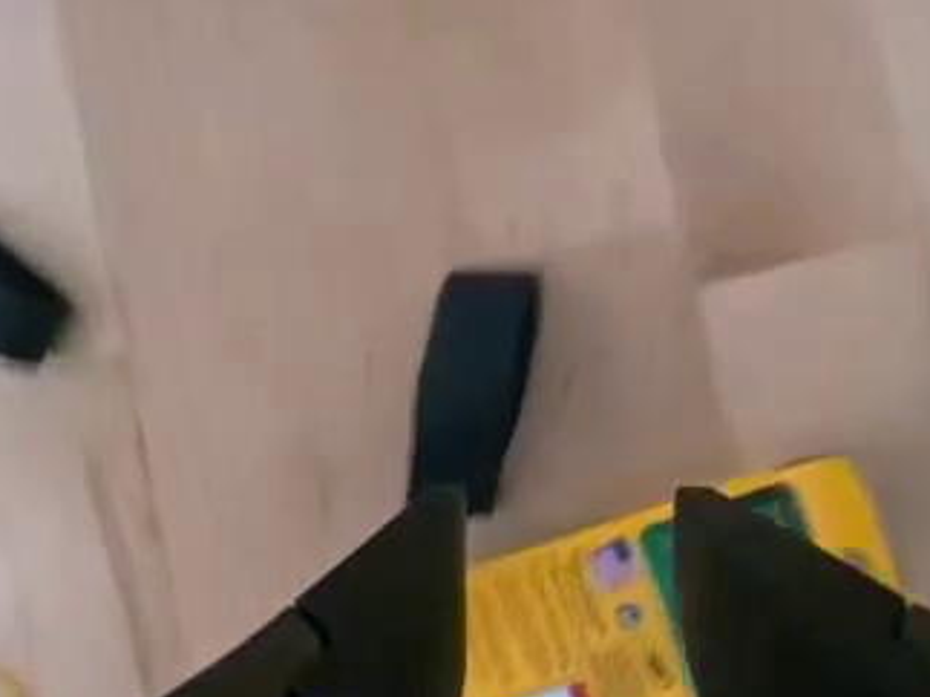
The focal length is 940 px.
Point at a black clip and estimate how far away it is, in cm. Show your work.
Pixel: (476, 381)
Edge pixels: (421, 373), (522, 397)
Span in pixels = sqrt((522 - 421)**2 + (397 - 373)**2) = 104 px
Physical span ~ 2.2 cm
Depth = focal length * physical span / span in pixels = 940 * 2.2 / 104 = 19.9 cm
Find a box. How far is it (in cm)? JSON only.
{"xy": [620, 692], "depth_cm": 19.5}
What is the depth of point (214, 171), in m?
0.230
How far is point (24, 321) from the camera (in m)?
0.227
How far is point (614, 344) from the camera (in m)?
0.205
